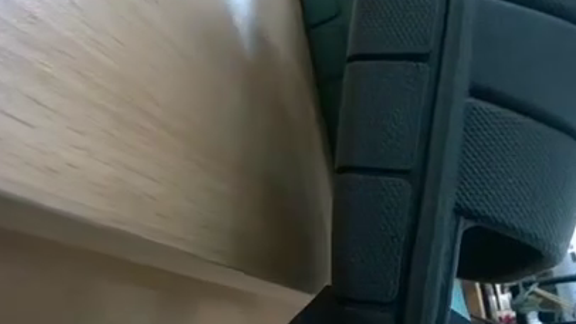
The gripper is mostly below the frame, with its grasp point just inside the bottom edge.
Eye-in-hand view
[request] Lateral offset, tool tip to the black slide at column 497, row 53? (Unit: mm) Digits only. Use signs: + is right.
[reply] +15
